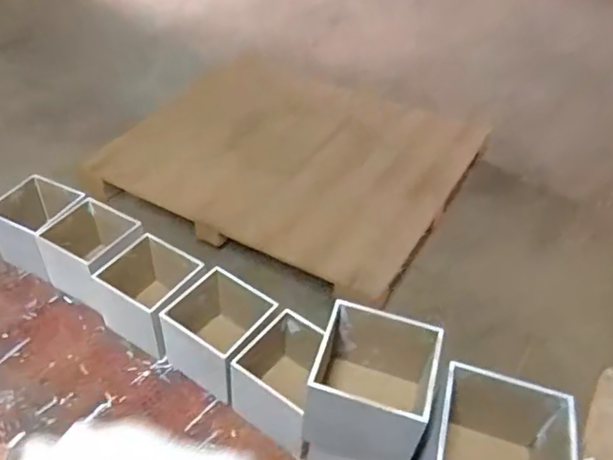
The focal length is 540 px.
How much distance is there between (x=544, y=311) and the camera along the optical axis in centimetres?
155.9

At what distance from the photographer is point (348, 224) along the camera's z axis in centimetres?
162.2

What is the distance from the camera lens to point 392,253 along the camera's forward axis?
1.541 meters

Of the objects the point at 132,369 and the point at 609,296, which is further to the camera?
the point at 609,296

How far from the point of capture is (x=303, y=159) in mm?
1844

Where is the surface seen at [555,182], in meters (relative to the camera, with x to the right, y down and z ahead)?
(0.908, -0.172, 2.108)

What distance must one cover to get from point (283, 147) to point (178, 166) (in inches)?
14.36

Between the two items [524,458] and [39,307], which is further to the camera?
[39,307]

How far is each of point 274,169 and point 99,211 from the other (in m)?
1.000

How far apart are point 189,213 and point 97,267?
97.9 cm

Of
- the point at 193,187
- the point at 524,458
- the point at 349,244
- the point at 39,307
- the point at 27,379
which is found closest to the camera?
the point at 524,458

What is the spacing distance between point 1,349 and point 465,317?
1.237 metres

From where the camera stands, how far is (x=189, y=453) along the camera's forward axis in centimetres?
35.5

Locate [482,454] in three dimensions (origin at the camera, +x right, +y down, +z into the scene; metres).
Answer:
(0.185, 0.237, 0.579)

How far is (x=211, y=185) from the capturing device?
179.1cm

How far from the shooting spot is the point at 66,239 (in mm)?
846

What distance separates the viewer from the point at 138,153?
1856 millimetres

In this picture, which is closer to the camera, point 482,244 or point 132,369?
point 132,369

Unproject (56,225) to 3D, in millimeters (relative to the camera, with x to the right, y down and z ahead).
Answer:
(-393, -8, 827)

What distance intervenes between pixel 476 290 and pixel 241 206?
744mm

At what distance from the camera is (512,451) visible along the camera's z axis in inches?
22.75

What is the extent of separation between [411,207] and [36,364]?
1227mm

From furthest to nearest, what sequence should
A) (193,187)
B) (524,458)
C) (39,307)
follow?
(193,187) > (39,307) > (524,458)
